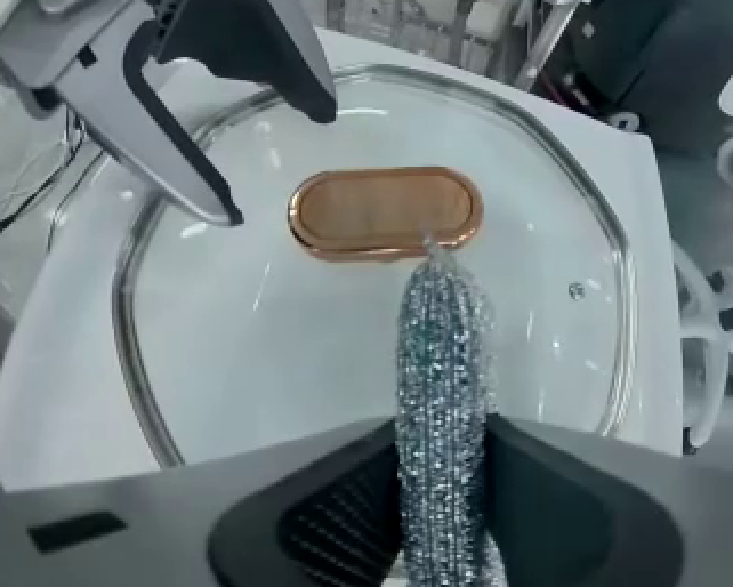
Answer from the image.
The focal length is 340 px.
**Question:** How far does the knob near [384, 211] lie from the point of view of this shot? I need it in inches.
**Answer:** About 5.1 inches.

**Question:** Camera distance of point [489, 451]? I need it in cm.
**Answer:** About 9.4 centimetres.

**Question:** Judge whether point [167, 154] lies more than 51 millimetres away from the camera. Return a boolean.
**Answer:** True

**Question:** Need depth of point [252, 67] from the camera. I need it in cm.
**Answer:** About 17.0 centimetres.

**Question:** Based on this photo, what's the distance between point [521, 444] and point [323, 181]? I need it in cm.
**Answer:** About 11.5 centimetres.

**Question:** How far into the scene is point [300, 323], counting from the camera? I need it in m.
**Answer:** About 0.194 metres.

